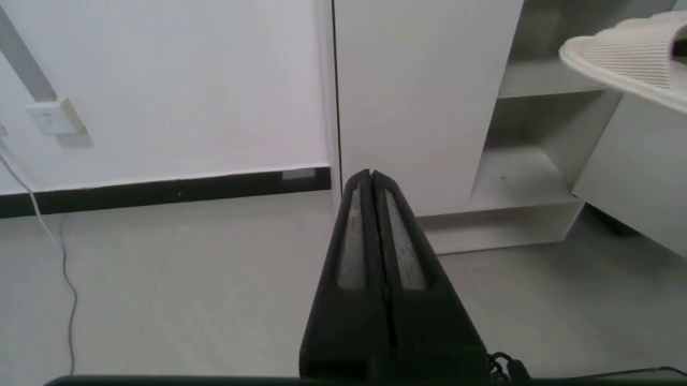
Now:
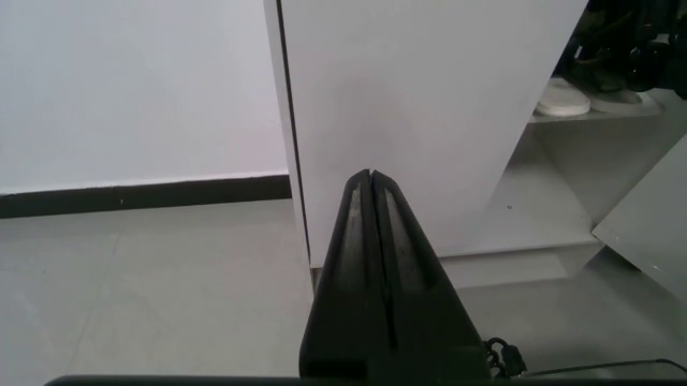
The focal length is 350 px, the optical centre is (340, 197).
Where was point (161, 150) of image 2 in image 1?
[219, 147]
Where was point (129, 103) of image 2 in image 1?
[199, 108]
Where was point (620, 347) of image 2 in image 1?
[605, 289]
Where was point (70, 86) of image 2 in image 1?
[157, 95]
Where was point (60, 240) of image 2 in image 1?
[132, 226]
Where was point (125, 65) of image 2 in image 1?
[200, 78]
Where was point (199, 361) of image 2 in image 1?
[255, 309]
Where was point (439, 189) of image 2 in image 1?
[442, 145]
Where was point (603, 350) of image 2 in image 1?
[591, 291]
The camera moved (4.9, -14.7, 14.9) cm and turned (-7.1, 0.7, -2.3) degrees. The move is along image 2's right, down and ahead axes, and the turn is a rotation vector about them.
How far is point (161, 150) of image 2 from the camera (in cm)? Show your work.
In image 1: (219, 147)
Lens distortion: small
Without the rotation = (219, 147) rotated by (7.1, -0.7, 2.3) degrees = (214, 96)
Disparity in y = 96 - 150 = -54 px
Pixels from centre = 96 - 197 = -101 px
Depth = (focal length · move down - pixels from centre · move ahead) / disparity = (350 · (-14.7) - (-101) · 14.9) / (-54) = (-5145 - (-1504.9)) / (-54) = -3640.1 / (-54) = 67.4 cm
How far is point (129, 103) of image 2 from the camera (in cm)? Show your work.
In image 1: (199, 108)
Lens distortion: small
Without the rotation = (199, 108) rotated by (7.1, -0.7, 2.3) degrees = (193, 53)
Disparity in x = 193 - 129 = 64 px
Pixels from centre = 193 - 340 = -147 px
Depth = (focal length · move right - pixels from centre · move ahead) / disparity = (350 · 4.9 - (-147) · 14.9) / 64 = (1715 - (-2190.3)) / 64 = 3905.3 / 64 = 61.0 cm
